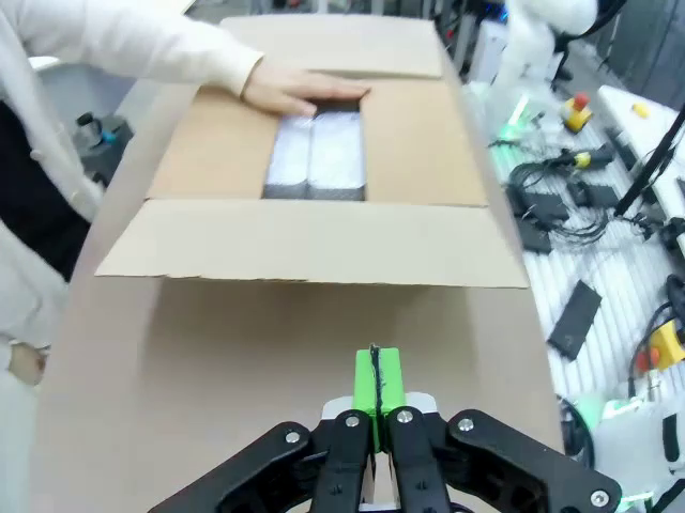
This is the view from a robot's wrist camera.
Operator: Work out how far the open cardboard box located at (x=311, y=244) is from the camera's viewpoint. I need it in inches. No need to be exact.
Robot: 12
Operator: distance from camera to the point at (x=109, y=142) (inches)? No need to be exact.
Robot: 51
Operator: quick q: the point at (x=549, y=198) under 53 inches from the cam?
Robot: Yes.
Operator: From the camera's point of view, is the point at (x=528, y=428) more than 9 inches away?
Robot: Yes.
